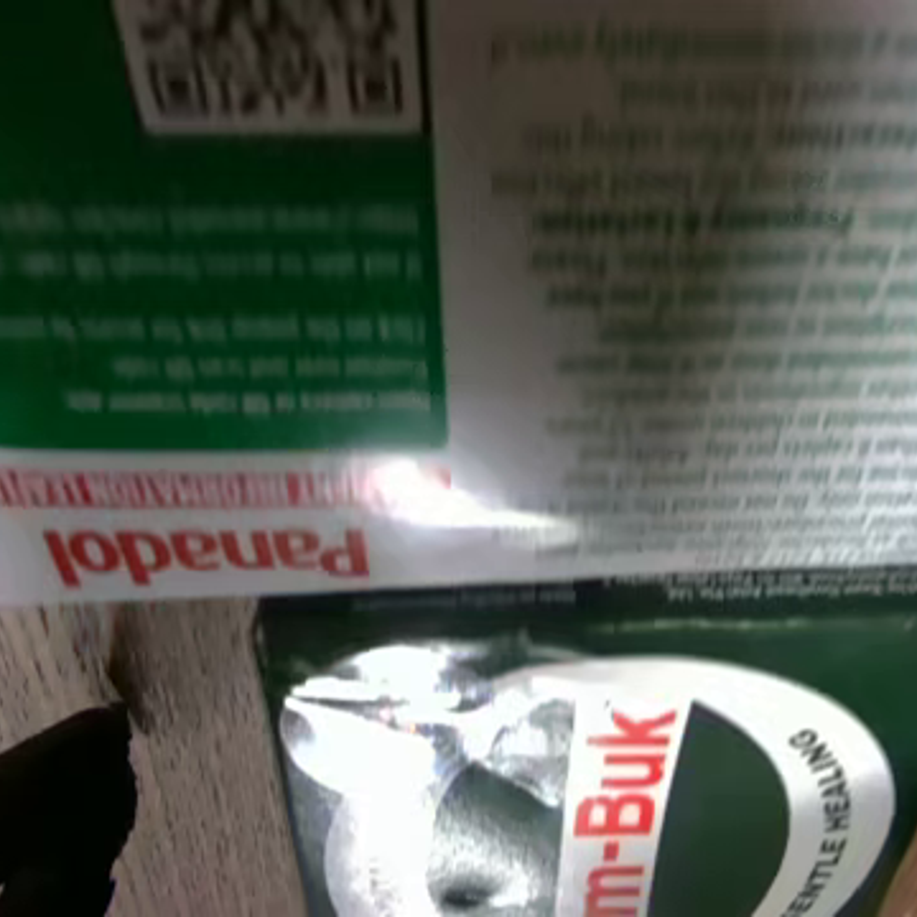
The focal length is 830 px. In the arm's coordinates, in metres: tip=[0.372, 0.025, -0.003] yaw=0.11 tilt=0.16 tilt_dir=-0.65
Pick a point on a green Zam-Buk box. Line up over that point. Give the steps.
Green Zam-Buk box: at (620, 747)
Spot straight below the gripper: (524, 752)
Error right in the picture ≈ 0.008 m
Error up in the picture ≈ 0.015 m
Picture right, in the arm's axes = (cos(yaw), sin(yaw)) = (cos(0.11), sin(0.11)) = (0.994, 0.110)
Picture up, in the arm's axes = (-sin(yaw), cos(yaw)) = (-0.110, 0.994)
Move = error right × picture right + error up × picture up = 0.008 × (0.994, 0.110) + 0.015 × (-0.110, 0.994) = (0.006, 0.016) m
Goal = tip + move = (0.372, 0.025) + (0.006, 0.016) = (0.378, 0.041) m
Length of the move = √(0.006² + 0.016²) = 0.017 m
Lined up already (within 0.02 m)? 0.017 < 0.02, so yes
